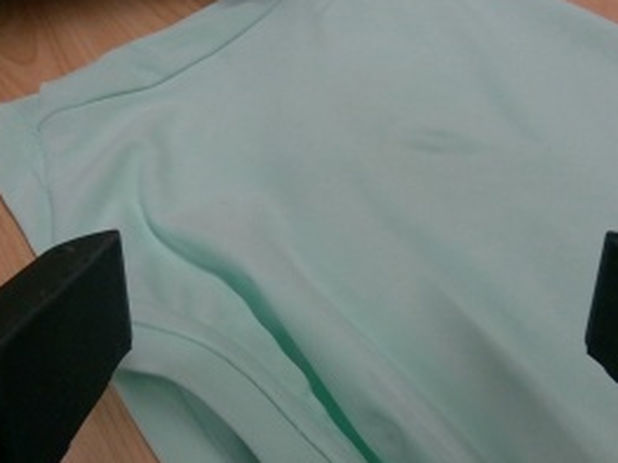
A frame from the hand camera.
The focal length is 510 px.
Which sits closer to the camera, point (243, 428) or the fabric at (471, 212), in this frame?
Point (243, 428).

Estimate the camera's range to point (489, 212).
Approx. 0.147 m.

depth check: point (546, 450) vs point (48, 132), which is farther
Point (48, 132).

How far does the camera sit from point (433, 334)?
Approx. 0.128 m.

